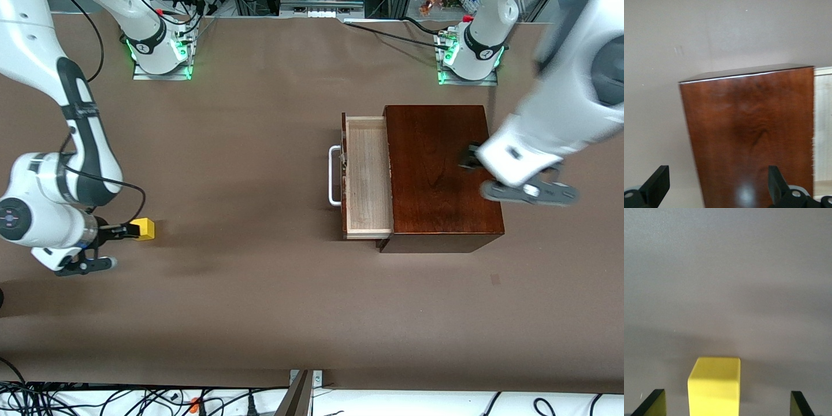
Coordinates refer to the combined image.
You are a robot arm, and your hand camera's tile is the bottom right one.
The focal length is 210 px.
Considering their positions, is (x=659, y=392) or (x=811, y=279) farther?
(x=811, y=279)

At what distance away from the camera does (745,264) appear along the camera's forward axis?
0.22 metres

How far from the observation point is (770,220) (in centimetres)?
20.7

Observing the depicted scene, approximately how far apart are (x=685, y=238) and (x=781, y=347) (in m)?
0.16

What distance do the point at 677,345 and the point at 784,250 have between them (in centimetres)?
15.7

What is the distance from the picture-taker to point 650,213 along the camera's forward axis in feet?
0.70

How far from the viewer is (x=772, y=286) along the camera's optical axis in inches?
8.77

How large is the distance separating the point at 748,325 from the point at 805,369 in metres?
0.09

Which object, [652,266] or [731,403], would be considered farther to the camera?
[652,266]

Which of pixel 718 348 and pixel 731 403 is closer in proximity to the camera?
pixel 731 403

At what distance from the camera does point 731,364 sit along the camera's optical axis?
0.763 ft

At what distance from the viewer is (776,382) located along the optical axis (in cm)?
25.1

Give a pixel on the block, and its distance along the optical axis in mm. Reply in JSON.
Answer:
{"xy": [714, 391], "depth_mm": 203}

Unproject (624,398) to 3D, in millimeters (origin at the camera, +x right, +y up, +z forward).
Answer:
(-128, -108, 270)

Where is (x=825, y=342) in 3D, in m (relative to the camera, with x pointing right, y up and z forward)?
(0.112, -0.035, 0.233)

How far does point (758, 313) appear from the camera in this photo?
231 mm

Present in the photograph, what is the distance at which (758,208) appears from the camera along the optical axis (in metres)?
0.20

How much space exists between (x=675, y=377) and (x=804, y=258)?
0.654 feet
